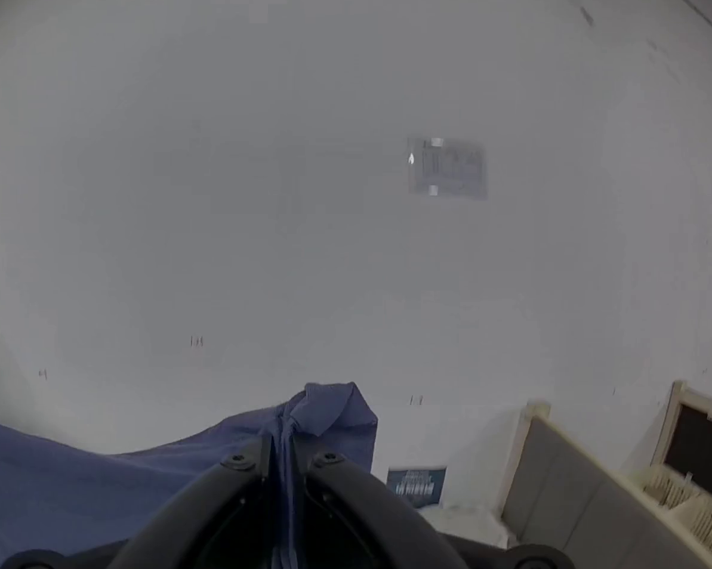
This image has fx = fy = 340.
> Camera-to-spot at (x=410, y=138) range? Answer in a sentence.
The picture puts the spot at (x=410, y=138) at a depth of 87.8 cm.
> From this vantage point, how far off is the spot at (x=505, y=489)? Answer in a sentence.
The spot at (x=505, y=489) lies at roughly 83.9 cm from the camera.
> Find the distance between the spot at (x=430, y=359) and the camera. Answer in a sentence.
Relative to the camera, the spot at (x=430, y=359) sits at a depth of 89.5 cm.
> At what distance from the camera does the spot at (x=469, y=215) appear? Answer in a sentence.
From the lens, the spot at (x=469, y=215) is about 89.3 cm away.
